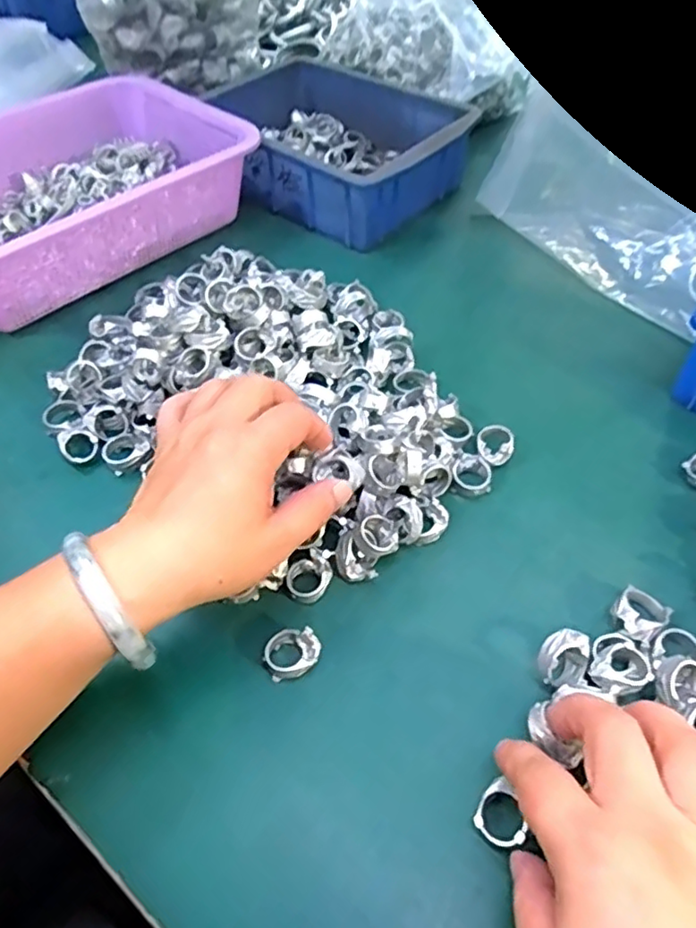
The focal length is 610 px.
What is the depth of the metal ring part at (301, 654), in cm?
31.3
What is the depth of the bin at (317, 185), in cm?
61.7
